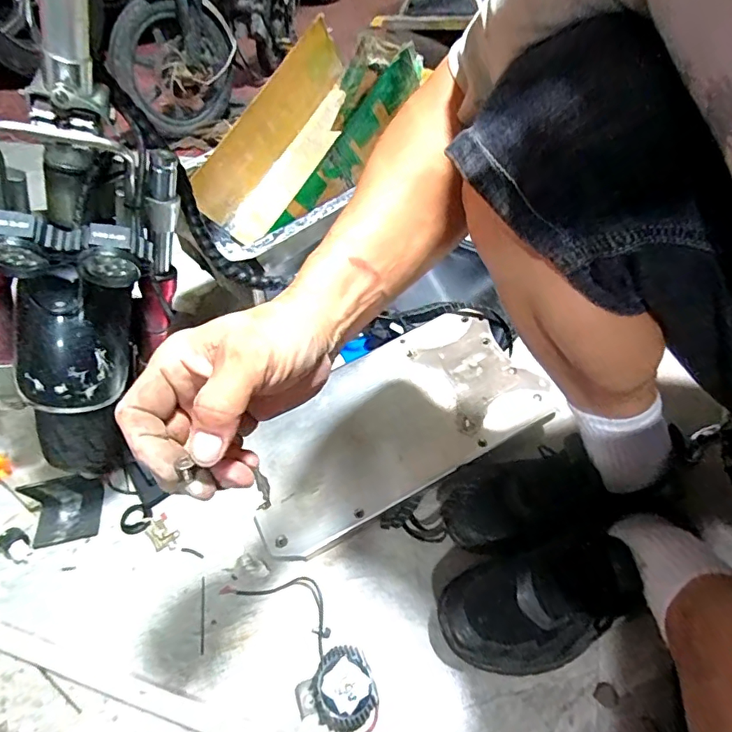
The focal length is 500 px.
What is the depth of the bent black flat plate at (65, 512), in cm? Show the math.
Edge pixels: (23, 495), (97, 478)
True span: about 9.8 cm
Span in the image = sqrt((97 - 23)^2 + (495 - 478)^2) = 76 px
Depth = focal length * true span / span in the image = 500 * 9.8 / 76 = 64.5 cm
